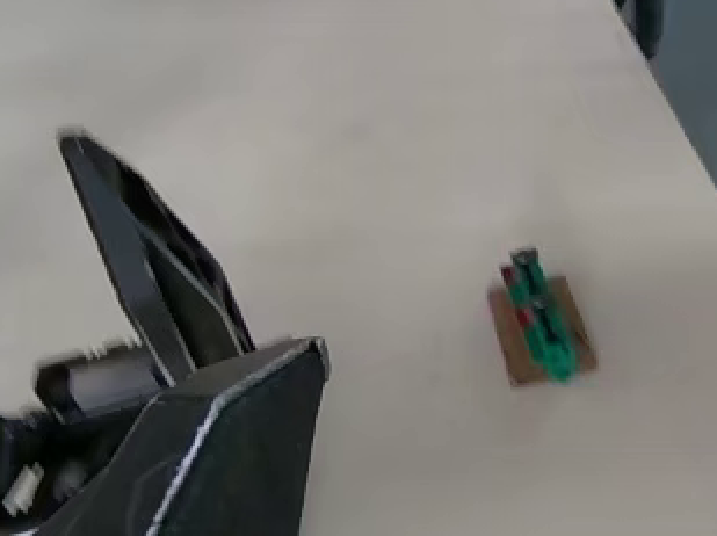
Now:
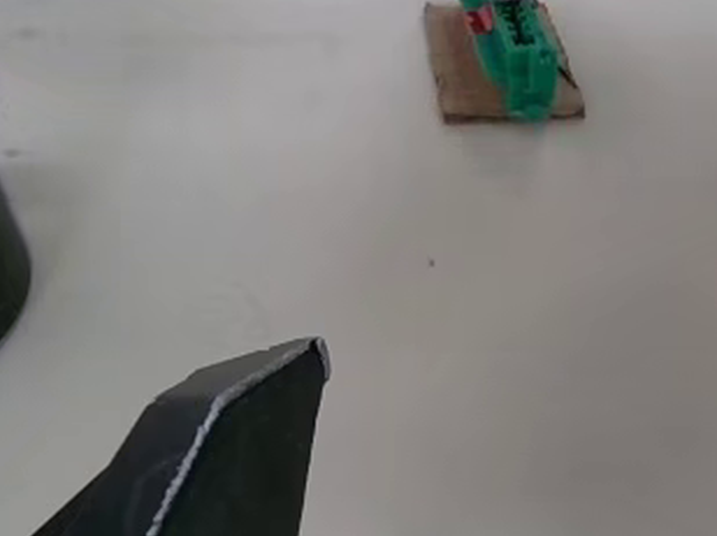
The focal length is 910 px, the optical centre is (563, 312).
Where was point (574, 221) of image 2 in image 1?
[587, 462]
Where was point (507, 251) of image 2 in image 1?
[548, 488]
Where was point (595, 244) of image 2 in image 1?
[600, 478]
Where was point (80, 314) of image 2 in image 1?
out of view
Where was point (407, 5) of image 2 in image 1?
[479, 291]
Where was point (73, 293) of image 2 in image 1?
out of view
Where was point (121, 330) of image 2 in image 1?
out of view
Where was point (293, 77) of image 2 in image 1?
[414, 365]
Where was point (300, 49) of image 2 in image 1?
[416, 340]
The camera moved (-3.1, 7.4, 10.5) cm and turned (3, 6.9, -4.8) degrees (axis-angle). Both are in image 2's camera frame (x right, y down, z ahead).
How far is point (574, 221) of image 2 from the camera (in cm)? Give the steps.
Same point in image 1: (587, 462)
Lens distortion: small
With the camera's turn undone = (587, 462) rotated by (-3, -6.9, 4.8) degrees = (462, 509)
Parallax in y = 509 - 221 = 288 px
Pixels from centre = 509 - 312 = 197 px
Depth = (focal length * move down - pixels from centre * move ahead) / parallax = (910 * 7.4 - 197 * 10.5) / 288 = (6734 - 2068.5) / 288 = 4665.5 / 288 = 16.2 cm
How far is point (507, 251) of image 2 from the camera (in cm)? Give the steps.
Same point in image 1: (548, 488)
Lens distortion: small
With the camera's turn undone = (548, 488) rotated by (-3, -6.9, 4.8) degrees = (420, 534)
Parallax in y = 534 - 251 = 283 px
Pixels from centre = 534 - 312 = 222 px
Depth = (focal length * move down - pixels from centre * move ahead) / parallax = (910 * 7.4 - 222 * 10.5) / 283 = (6734 - 2331) / 283 = 4403 / 283 = 15.6 cm
